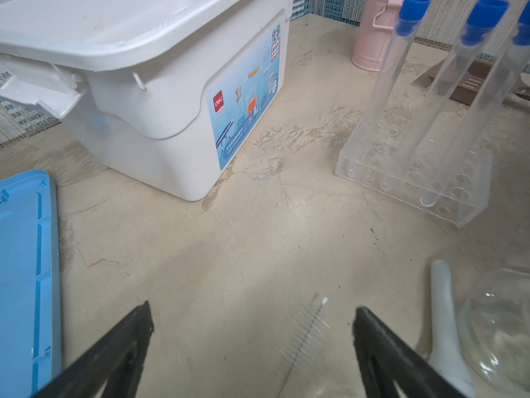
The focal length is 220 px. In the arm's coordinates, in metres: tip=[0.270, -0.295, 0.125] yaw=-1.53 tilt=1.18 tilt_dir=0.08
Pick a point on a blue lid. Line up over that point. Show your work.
Blue lid: at (2, 232)
Spot straight below the gripper: (263, 356)
Offset right in the image ≈ -0.308 m
Offset up in the image ≈ 0.121 m
Image right, in the arm's axes = (cos(yaw), sin(yaw)) = (cos(-1.53), sin(-1.53)) = (0.041, -0.999)
Image up, in the arm's axes = (-sin(yaw), cos(yaw)) = (0.999, 0.041)
Move = offset right × image right + offset up × image up = -0.308 × (0.041, -0.999) + 0.121 × (0.999, 0.041) = (0.108, 0.313) m
Goal = tip + move = (0.270, -0.295) + (0.108, 0.313) = (0.378, 0.018) m
Distance to move = √(0.108² + 0.313²) = 0.331 m
Lined up before the move (within 0.02 m)? 0.331 ≥ 0.02, so no
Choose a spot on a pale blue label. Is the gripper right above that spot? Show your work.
Pale blue label: at (240, 96)
Spot straight below the gripper: (263, 356)
Offset right in the image ≈ -0.011 m
Offset up in the image ≈ 0.223 m
Image right, in the arm's axes = (cos(yaw), sin(yaw)) = (cos(-1.53), sin(-1.53)) = (0.041, -0.999)
Image up, in the arm's axes = (-sin(yaw), cos(yaw)) = (0.999, 0.041)
Move = offset right × image right + offset up × image up = -0.011 × (0.041, -0.999) + 0.223 × (0.999, 0.041) = (0.222, 0.020) m
Goal = tip + move = (0.270, -0.295) + (0.222, 0.020) = (0.492, -0.275) m
Distance to move = √(0.222² + 0.020²) = 0.223 m
Lined up (within 0.02 m)? 0.223 ≥ 0.02, so no
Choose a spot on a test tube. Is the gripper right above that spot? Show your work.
Test tube: at (503, 78)
Spot straight below the gripper: (263, 356)
Offset right in the image ≈ 0.173 m
Offset up in the image ≈ 0.126 m
Image right, in the arm's axes = (cos(yaw), sin(yaw)) = (cos(-1.53), sin(-1.53)) = (0.041, -0.999)
Image up, in the arm's axes = (-sin(yaw), cos(yaw)) = (0.999, 0.041)
Move = offset right × image right + offset up × image up = 0.173 × (0.041, -0.999) + 0.126 × (0.999, 0.041) = (0.133, -0.168) m
Goal = tip + move = (0.270, -0.295) + (0.133, -0.168) = (0.403, -0.463) m
Distance to move = √(0.133² + (-0.168)²) = 0.214 m
Lined up (within 0.02 m)? 0.214 ≥ 0.02, so no
